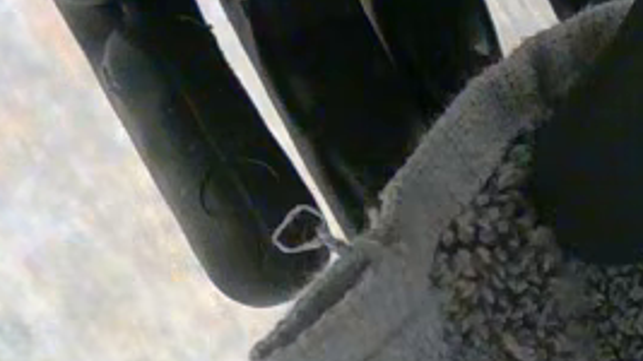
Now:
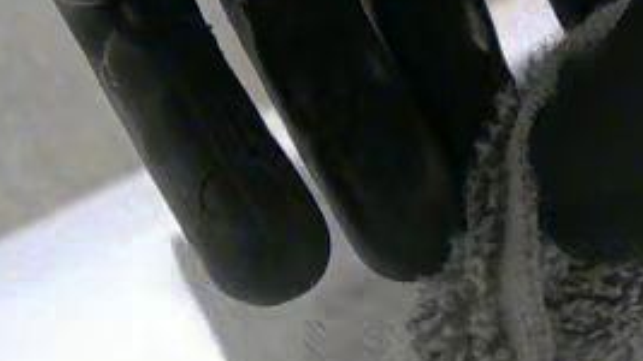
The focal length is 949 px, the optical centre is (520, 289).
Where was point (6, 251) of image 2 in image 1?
out of view
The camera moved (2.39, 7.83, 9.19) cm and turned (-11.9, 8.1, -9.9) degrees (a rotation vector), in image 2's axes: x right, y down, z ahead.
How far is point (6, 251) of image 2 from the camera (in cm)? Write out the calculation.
Match in image 1: out of view, so can't triangulate
Depth: about 61.9 cm
